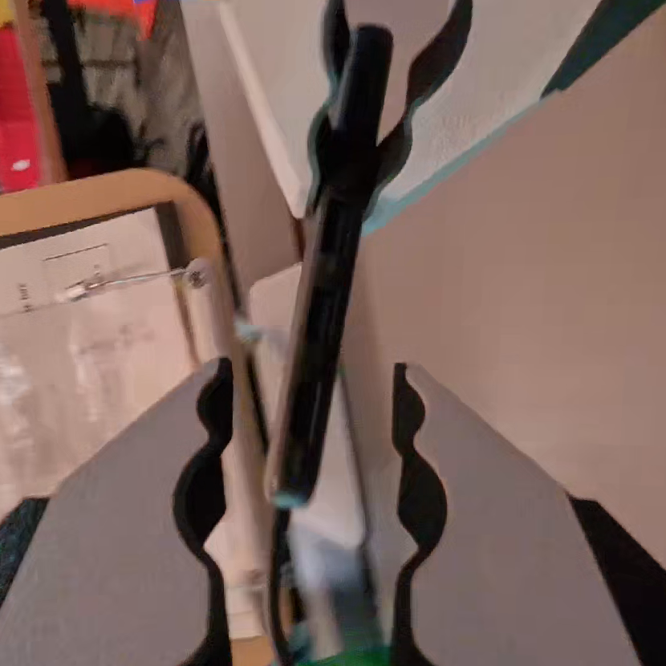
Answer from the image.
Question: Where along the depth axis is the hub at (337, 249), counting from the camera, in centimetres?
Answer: 16.1 cm

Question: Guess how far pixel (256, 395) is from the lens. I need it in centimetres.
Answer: 64.4 cm

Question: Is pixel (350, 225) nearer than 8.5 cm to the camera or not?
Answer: no

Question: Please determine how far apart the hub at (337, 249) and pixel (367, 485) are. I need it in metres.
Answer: 0.340 m

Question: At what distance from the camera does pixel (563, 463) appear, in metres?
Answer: 0.287 m

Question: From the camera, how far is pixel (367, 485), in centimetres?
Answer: 47.1 cm

